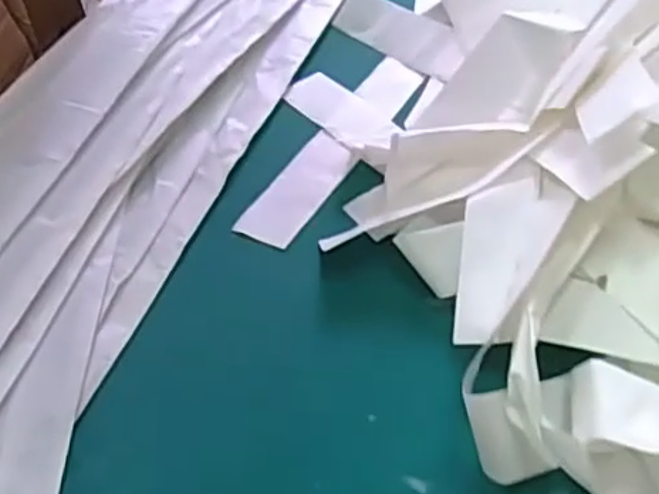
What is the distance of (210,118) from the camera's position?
65.8 centimetres

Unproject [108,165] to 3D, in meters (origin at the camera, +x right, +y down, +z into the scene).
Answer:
(-0.156, -0.058, 0.582)

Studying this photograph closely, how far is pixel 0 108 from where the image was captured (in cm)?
60.6

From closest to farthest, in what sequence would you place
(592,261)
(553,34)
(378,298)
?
(592,261)
(378,298)
(553,34)

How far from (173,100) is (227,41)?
0.093 metres

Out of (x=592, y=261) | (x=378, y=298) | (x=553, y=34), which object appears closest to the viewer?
(x=592, y=261)

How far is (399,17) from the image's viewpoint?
74.1 centimetres

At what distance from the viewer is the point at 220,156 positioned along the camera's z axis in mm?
630

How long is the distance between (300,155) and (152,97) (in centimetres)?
12.3

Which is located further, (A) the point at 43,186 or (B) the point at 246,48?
(B) the point at 246,48

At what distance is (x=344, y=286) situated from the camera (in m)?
0.538

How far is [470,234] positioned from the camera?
0.508 metres

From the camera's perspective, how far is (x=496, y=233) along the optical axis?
0.504 m

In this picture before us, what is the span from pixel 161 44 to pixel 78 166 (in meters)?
0.155

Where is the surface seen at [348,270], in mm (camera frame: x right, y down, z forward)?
(13, 16, 547)

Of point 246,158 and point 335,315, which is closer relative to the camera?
point 335,315

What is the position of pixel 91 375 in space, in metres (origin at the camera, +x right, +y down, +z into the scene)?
(-0.143, 0.077, 0.494)

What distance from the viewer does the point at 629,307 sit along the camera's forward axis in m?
0.456

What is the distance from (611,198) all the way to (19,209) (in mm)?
376

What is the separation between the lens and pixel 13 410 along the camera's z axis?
0.467 metres

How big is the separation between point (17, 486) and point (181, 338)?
124 mm

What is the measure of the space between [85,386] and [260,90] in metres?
0.307

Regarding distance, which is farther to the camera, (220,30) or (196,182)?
(220,30)
